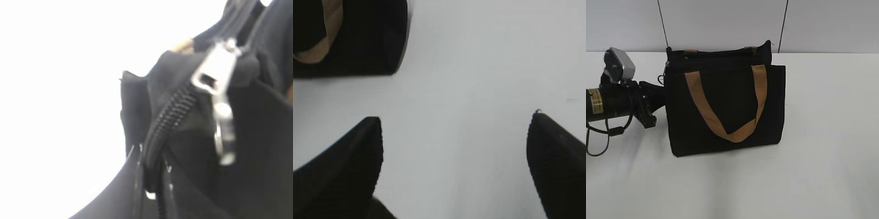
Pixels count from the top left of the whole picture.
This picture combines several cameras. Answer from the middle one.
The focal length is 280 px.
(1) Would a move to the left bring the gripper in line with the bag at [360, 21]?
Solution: Yep.
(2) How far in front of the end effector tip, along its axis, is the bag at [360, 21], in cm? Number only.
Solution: 26.7
